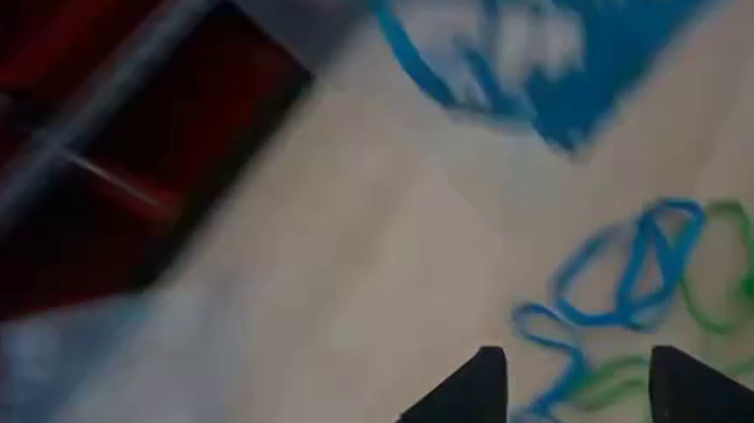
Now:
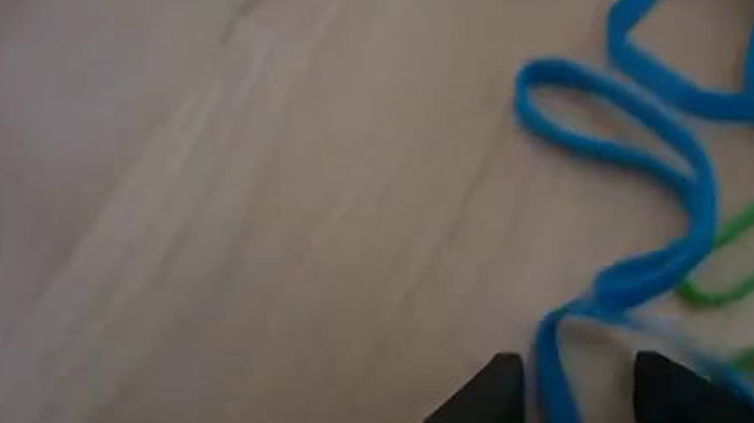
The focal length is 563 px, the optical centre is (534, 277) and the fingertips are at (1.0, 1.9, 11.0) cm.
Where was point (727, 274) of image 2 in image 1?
[596, 394]
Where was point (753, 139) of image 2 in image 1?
[619, 331]
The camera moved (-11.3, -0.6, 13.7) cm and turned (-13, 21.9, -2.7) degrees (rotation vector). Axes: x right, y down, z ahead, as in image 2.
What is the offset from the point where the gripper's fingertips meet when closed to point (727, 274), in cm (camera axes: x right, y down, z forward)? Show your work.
Same point in image 1: (596, 394)
Lens distortion: small
Corrected for the turn = (596, 394) rotated by (13, -21.9, 2.7) degrees = (374, 262)
Parallax in x = 374 - 727 = -353 px
Pixels from centre = 374 - 534 = -160 px
Depth = (focal length · move right - pixels from centre · move ahead) / parallax = (563 · (-11.3) - (-160) · 13.7) / (-353) = (-6361.9 - (-2192)) / (-353) = -4169.9 / (-353) = 11.8 cm
Right of the camera = (x - centre x) · depth / focal length = (727 - 534) · 11.8 / 563 = 4.0 cm
Down from the camera = (y - centre y) · depth / focal length = (274 - 277) · 11.8 / 563 = -0.1 cm
From the fingertips = (right, down, depth) - fingertips = (4.0, -0.1, 11.8) - (1.0, 1.9, 11.0) = (3.0, -2.0, 0.8) cm
Between the fingers? maybe
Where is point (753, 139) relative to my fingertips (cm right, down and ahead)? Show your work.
Same point in image 1: (619, 331)
Lens distortion: small
Corrected for the turn = (619, 331) rotated by (13, -21.9, 2.7) degrees = (400, 200)
Parallax in x = 400 - 753 = -353 px
Pixels from centre = 400 - 534 = -134 px
Depth = (focal length · move right - pixels from centre · move ahead) / parallax = (563 · (-11.3) - (-134) · 13.7) / (-353) = (-6361.9 - (-1835.8)) / (-353) = -4526.1 / (-353) = 12.8 cm
Right of the camera = (x - centre x) · depth / focal length = (753 - 534) · 12.8 / 563 = 5.0 cm
Down from the camera = (y - centre y) · depth / focal length = (139 - 277) · 12.8 / 563 = -3.1 cm
From the fingertips = (right, down, depth) - fingertips = (5.0, -3.1, 12.8) - (1.0, 1.9, 11.0) = (4.0, -5.0, 1.8) cm
Between the fingers? no
